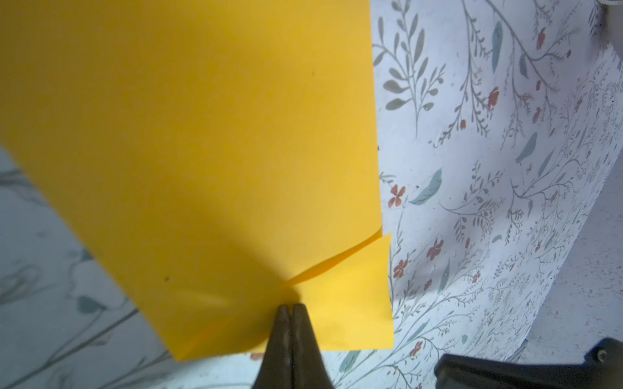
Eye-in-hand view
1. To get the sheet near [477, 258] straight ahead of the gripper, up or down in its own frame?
down
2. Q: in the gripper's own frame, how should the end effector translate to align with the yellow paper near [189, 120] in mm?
27 to the left, 78 up
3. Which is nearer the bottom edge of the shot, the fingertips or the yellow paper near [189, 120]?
The fingertips.
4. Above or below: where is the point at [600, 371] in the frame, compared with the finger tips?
Below.
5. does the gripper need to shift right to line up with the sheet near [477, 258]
Yep.
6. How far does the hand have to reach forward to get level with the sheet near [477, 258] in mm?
86
